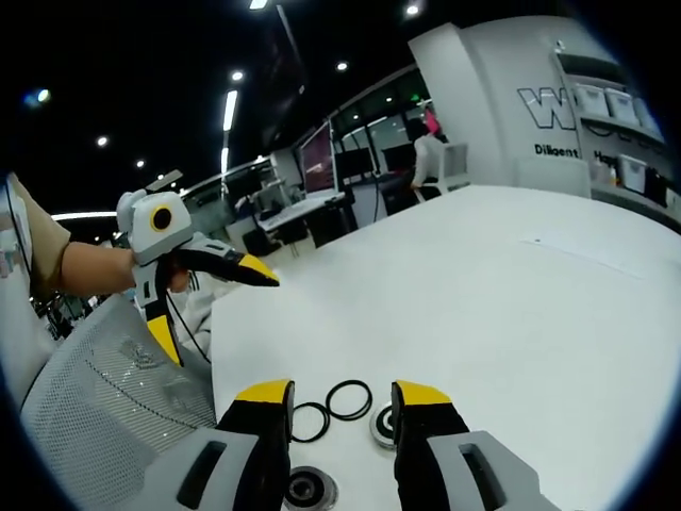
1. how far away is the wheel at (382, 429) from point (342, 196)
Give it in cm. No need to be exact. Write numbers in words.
sixty-two centimetres
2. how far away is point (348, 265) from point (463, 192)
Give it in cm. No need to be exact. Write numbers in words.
sixty-nine centimetres
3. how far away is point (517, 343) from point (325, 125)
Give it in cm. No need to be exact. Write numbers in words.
seventy-two centimetres
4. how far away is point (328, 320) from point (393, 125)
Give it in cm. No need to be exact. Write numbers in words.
three hundred sixty-eight centimetres
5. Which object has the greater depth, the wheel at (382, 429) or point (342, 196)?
point (342, 196)
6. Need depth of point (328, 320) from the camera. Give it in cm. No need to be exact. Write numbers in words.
thirty-one centimetres
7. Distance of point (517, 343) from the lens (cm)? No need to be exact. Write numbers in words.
seventeen centimetres
